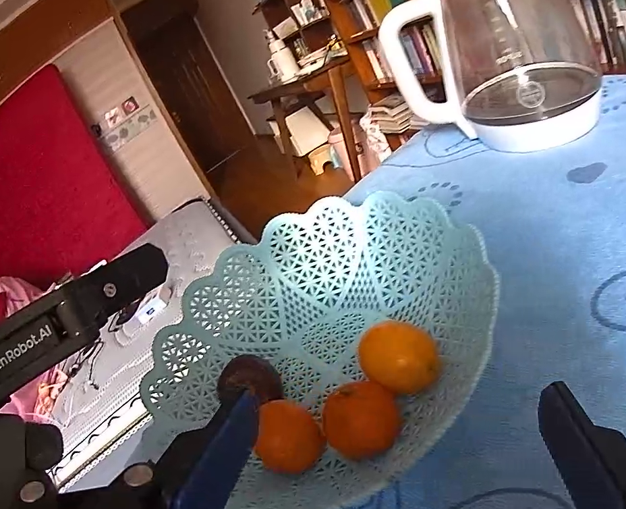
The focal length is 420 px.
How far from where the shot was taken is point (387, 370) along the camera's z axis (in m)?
0.192

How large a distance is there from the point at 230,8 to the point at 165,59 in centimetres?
165.4

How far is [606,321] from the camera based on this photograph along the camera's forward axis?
0.170 metres

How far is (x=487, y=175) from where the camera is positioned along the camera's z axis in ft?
1.060

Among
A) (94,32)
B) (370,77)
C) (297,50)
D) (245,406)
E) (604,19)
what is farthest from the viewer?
(94,32)

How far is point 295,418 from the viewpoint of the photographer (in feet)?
0.623

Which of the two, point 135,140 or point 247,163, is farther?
point 247,163

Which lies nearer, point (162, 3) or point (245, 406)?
point (245, 406)

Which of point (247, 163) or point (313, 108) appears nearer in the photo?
point (313, 108)

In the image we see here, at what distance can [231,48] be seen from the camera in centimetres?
445.3

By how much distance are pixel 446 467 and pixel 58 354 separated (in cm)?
16.3

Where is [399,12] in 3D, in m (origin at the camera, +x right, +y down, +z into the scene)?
(0.070, -0.229, 0.337)

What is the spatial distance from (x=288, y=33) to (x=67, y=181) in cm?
205.1

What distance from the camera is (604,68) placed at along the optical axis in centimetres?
83.7

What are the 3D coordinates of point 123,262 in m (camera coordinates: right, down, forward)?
(-0.078, 0.002, 0.156)

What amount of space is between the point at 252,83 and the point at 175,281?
12.204 ft

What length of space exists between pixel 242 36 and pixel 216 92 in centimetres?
159.6

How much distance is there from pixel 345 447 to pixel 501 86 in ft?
1.019

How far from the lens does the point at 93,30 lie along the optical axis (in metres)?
2.972

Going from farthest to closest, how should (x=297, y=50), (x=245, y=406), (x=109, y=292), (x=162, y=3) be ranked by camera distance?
(x=162, y=3)
(x=297, y=50)
(x=109, y=292)
(x=245, y=406)

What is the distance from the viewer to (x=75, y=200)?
2.982m

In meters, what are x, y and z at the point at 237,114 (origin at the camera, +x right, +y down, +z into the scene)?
(-1.120, -1.957, 5.589)

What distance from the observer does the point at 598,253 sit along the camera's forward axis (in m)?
0.203
